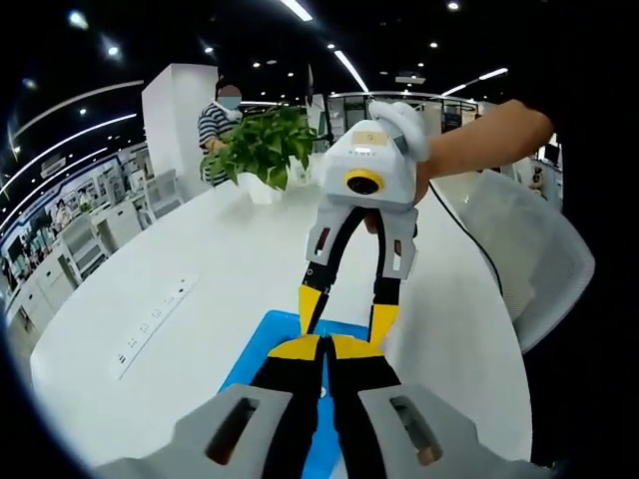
* **distance camera to pixel (407,79):** 3.92 meters
* **lens-to-pixel (317,276) distance:** 0.18 meters
* **greater camera distance (pixel (394,94), pixel (272,129)):** pixel (394,94)
* **pixel (170,184) z-depth:** 1.98 meters
* **pixel (158,146) observed depth:** 2.23 meters
